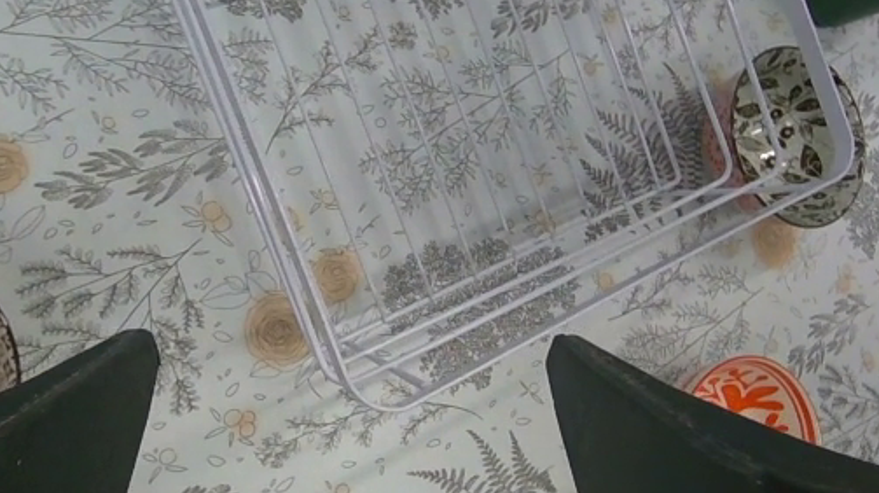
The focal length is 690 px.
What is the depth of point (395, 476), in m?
0.380
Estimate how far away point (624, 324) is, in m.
0.440
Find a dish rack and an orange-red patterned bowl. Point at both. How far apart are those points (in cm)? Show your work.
Dish rack: pixel (437, 65), depth: about 41.0 cm
Orange-red patterned bowl: pixel (757, 388), depth: about 42.3 cm
Offset across the image: about 28.1 cm
Depth offset = 42.3 - 41.0 = 1.3 cm
Total distance = sqrt(offset across the image^2 + depth offset^2) = sqrt(28.1^2 + 1.3^2) = 28.1 cm
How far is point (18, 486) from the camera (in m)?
0.090
